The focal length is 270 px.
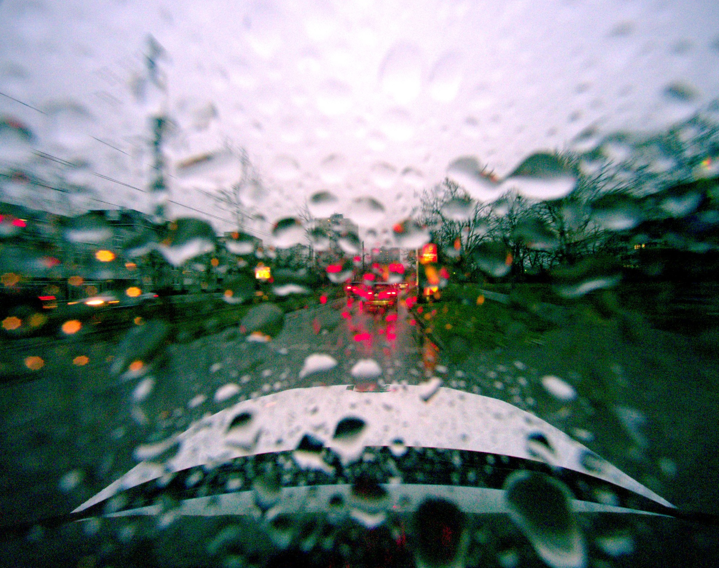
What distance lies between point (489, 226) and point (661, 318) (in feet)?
40.8

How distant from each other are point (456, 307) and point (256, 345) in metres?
9.90

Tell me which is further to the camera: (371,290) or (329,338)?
(371,290)

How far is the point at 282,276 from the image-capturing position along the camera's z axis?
240 feet

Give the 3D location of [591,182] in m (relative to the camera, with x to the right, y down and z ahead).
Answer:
(3.09, -1.35, 3.65)

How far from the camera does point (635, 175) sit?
3481 millimetres

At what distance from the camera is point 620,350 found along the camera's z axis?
17.6 ft

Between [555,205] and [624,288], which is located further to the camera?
[624,288]

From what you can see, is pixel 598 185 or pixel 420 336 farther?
pixel 420 336

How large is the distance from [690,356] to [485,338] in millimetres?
3426

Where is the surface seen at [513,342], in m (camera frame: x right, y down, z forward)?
(3.52, 1.41, 6.37)

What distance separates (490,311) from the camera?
11130 millimetres

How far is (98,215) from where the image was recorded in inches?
602

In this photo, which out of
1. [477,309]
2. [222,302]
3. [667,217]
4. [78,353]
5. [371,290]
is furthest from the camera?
[222,302]

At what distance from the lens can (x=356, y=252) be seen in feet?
139

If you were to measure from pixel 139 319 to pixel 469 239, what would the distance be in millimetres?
20645

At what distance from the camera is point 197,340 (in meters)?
7.65

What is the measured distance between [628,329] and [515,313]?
12.9 feet

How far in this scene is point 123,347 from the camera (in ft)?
22.4

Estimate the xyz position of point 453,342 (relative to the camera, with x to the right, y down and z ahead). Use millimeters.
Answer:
(2254, 1489, 6785)

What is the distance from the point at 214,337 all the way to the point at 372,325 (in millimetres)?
7064

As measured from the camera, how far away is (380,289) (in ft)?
43.6

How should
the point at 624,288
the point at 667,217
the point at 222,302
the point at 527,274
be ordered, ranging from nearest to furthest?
the point at 667,217 → the point at 222,302 → the point at 624,288 → the point at 527,274
